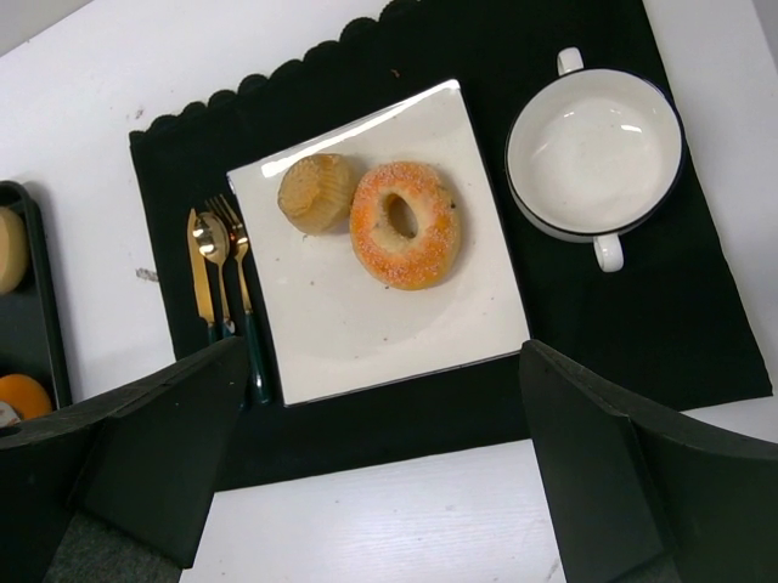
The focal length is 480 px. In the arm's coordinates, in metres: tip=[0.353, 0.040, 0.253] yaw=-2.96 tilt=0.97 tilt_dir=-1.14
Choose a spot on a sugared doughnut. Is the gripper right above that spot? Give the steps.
Sugared doughnut: at (405, 224)
Where the gripper would land: (493, 328)
Gap right in the picture ≈ -0.063 m
Gap up in the picture ≈ 0.079 m
Picture right, in the arm's axes = (cos(yaw), sin(yaw)) = (cos(-2.96), sin(-2.96)) = (-0.984, -0.181)
Picture up, in the arm's axes = (-sin(yaw), cos(yaw)) = (0.181, -0.984)
Move = gap right × picture right + gap up × picture up = -0.063 × (-0.984, -0.181) + 0.079 × (0.181, -0.984) = (0.076, -0.066) m
Target = tip + move = (0.353, 0.040) + (0.076, -0.066) = (0.429, -0.026) m
Length of the move = √(0.076² + (-0.066)²) = 0.101 m
Lined up (within 0.02 m)? 0.101 ≥ 0.02, so no
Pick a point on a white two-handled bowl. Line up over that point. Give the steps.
White two-handled bowl: at (593, 146)
Where the gripper would land: (493, 328)
Gap right in the picture ≈ 0.073 m
Gap up in the picture ≈ 0.130 m
Picture right, in the arm's axes = (cos(yaw), sin(yaw)) = (cos(-2.96), sin(-2.96)) = (-0.984, -0.181)
Picture up, in the arm's axes = (-sin(yaw), cos(yaw)) = (0.181, -0.984)
Move = gap right × picture right + gap up × picture up = 0.073 × (-0.984, -0.181) + 0.130 × (0.181, -0.984) = (-0.048, -0.141) m
Target = tip + move = (0.353, 0.040) + (-0.048, -0.141) = (0.305, -0.101) m
Length of the move = √((-0.048)² + (-0.141)²) = 0.149 m
Already lined up (within 0.02 m)? 0.149 ≥ 0.02, so no
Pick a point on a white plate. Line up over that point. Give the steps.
White plate: at (365, 329)
Where the gripper would land: (493, 328)
Gap right in the picture ≈ -0.104 m
Gap up in the picture ≈ -0.002 m
Picture right, in the arm's axes = (cos(yaw), sin(yaw)) = (cos(-2.96), sin(-2.96)) = (-0.984, -0.181)
Picture up, in the arm's axes = (-sin(yaw), cos(yaw)) = (0.181, -0.984)
Move = gap right × picture right + gap up × picture up = -0.104 × (-0.984, -0.181) + (-0.002) × (0.181, -0.984) = (0.102, 0.021) m
Target = tip + move = (0.353, 0.040) + (0.102, 0.021) = (0.455, 0.061) m
Length of the move = √(0.102² + 0.021²) = 0.104 m
Already lined up (within 0.02 m)? 0.104 ≥ 0.02, so no
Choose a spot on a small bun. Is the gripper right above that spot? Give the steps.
Small bun: at (316, 191)
Where the gripper would land: (493, 328)
Gap right in the picture ≈ -0.123 m
Gap up in the picture ≈ 0.103 m
Picture right, in the arm's axes = (cos(yaw), sin(yaw)) = (cos(-2.96), sin(-2.96)) = (-0.984, -0.181)
Picture up, in the arm's axes = (-sin(yaw), cos(yaw)) = (0.181, -0.984)
Move = gap right × picture right + gap up × picture up = -0.123 × (-0.984, -0.181) + 0.103 × (0.181, -0.984) = (0.140, -0.079) m
Target = tip + move = (0.353, 0.040) + (0.140, -0.079) = (0.493, -0.039) m
Length of the move = √(0.140² + (-0.079)²) = 0.161 m
Lined up (within 0.02 m)? 0.161 ≥ 0.02, so no
